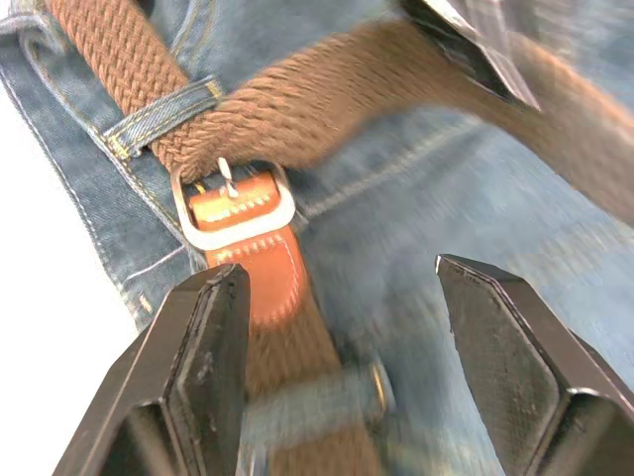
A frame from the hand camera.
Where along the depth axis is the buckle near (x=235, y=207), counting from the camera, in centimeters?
Around 12.5 cm.
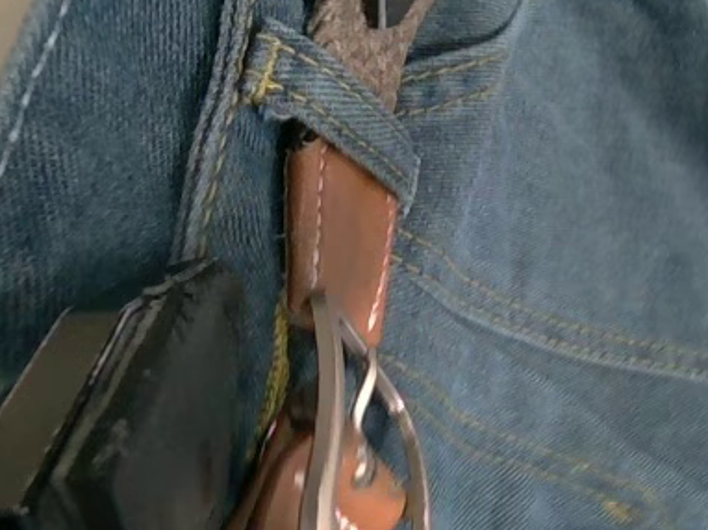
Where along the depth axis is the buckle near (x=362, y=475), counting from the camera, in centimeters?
Around 10.5 cm.
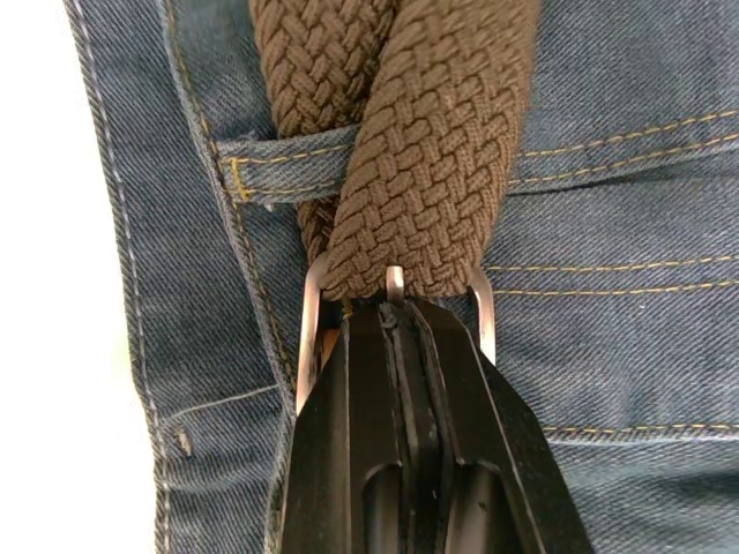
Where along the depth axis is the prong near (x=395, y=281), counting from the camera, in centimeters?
Around 8.4 cm.
